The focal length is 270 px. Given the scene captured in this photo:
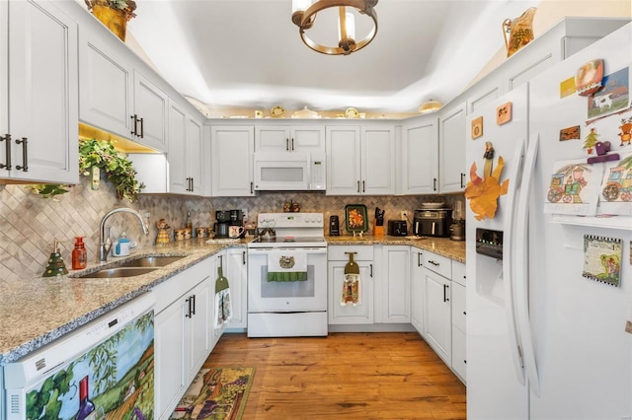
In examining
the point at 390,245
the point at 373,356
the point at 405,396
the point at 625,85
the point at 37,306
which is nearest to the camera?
the point at 625,85

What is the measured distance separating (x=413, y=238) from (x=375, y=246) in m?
0.49

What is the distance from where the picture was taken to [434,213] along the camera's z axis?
3.10 metres

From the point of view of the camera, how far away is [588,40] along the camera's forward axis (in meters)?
1.37

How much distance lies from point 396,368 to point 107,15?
10.3ft

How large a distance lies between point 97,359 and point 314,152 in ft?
8.55

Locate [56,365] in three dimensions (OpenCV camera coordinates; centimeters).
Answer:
(-75, 45, 80)

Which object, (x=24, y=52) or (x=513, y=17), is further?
(x=513, y=17)

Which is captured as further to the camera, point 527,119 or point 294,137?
point 294,137

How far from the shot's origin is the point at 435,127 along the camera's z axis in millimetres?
3020

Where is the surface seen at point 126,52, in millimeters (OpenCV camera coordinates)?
(-1190, -991, 1730)

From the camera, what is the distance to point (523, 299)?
1002 millimetres

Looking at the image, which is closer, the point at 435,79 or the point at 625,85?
the point at 625,85

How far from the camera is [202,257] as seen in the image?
212cm

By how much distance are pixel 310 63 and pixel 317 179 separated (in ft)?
3.88

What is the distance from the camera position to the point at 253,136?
3215 mm

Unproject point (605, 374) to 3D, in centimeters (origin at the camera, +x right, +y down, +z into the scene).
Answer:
(84, 47, 79)

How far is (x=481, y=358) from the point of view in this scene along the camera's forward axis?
1353mm

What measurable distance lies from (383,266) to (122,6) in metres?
2.89

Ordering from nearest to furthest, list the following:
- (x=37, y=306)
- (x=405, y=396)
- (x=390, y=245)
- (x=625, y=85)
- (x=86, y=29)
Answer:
(x=625, y=85) < (x=37, y=306) < (x=86, y=29) < (x=405, y=396) < (x=390, y=245)

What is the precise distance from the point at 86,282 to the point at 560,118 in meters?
2.09

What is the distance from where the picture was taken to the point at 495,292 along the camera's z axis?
1347mm

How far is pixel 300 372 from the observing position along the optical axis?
2.19 metres
